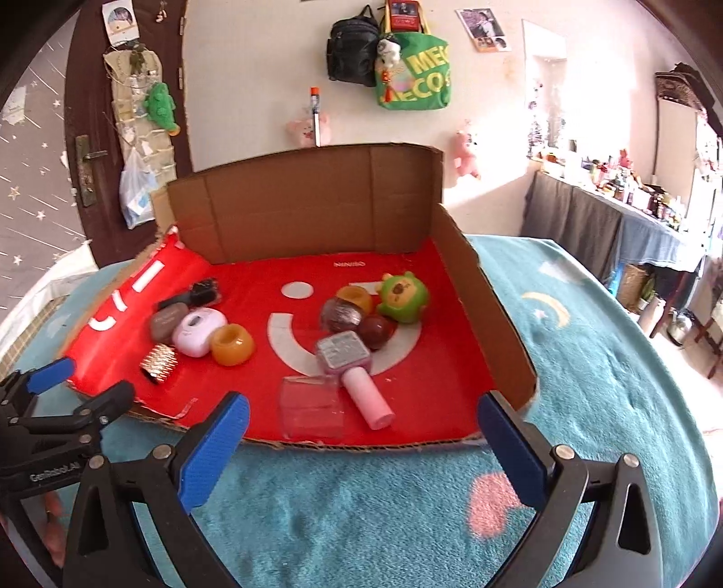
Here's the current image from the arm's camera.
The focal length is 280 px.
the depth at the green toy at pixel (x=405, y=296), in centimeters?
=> Roughly 22.5 centimeters from the viewpoint.
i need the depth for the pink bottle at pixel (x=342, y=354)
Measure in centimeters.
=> About 18.9 centimeters from the camera.
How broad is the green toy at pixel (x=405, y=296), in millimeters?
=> The green toy at pixel (x=405, y=296): about 44 millimeters.
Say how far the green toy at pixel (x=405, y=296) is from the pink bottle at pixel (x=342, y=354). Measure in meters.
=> Somewhere around 0.074 meters.
